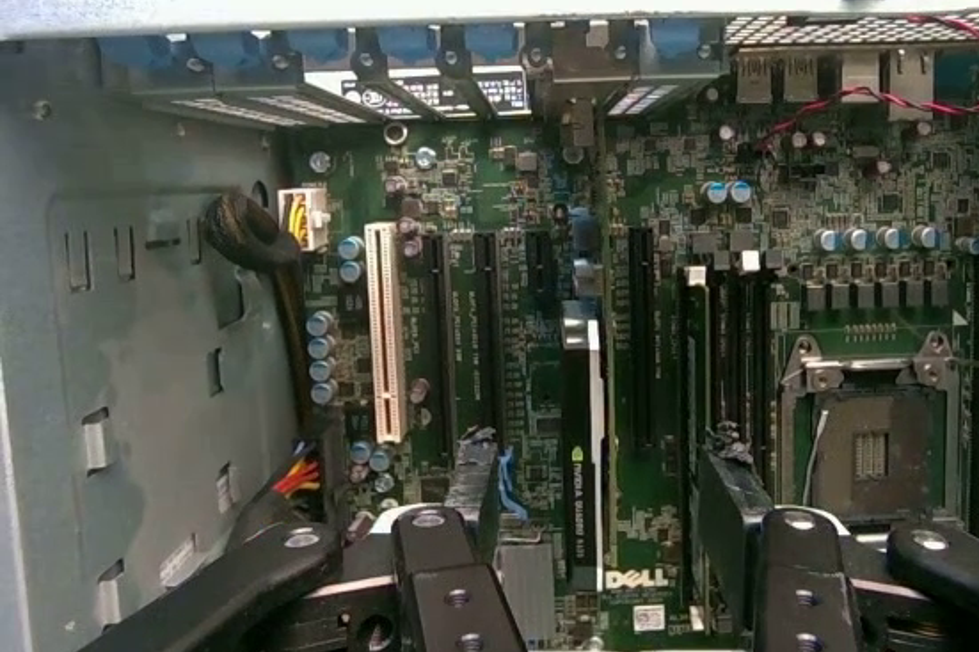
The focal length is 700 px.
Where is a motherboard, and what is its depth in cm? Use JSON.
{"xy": [652, 294], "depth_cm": 27.6}
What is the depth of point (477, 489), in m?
0.12
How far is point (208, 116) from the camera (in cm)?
21.4
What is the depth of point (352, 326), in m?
0.28
